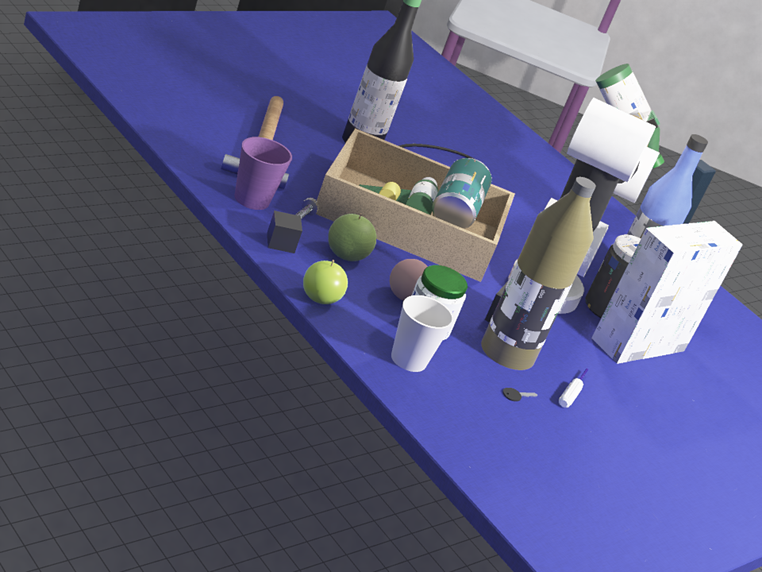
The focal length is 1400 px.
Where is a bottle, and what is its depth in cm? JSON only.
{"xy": [384, 77], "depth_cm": 246.0}
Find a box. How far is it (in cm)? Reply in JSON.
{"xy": [665, 290], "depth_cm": 216.3}
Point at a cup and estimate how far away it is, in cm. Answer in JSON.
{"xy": [260, 171], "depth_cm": 220.6}
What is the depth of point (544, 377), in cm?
212.2
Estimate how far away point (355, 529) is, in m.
2.704
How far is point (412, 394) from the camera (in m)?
1.980
